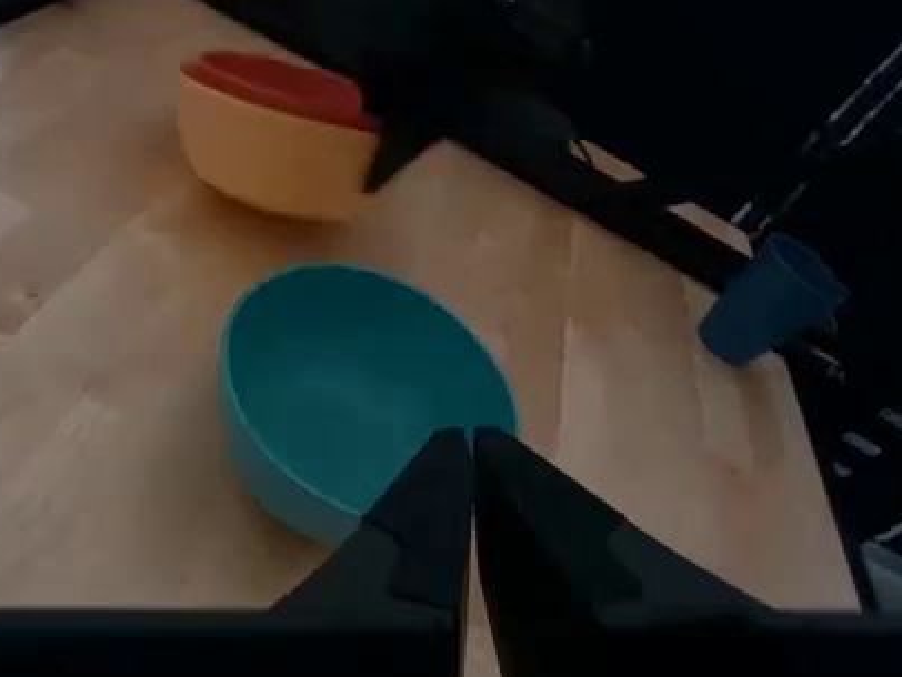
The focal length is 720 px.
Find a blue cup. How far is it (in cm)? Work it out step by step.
Location: (785, 294)
Edge pixels: (727, 360), (819, 257)
Span in the image = √((819 - 727)² + (360 - 257)²) = 138 px
Physical span ≈ 12.0 cm
Distance = focal length × physical span / span in the image = 720 × 12.0 / 138 = 62.6 cm
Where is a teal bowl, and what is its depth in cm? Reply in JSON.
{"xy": [356, 369], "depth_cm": 39.1}
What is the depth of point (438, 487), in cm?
8.2
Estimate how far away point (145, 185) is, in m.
0.461
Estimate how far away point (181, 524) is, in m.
0.318
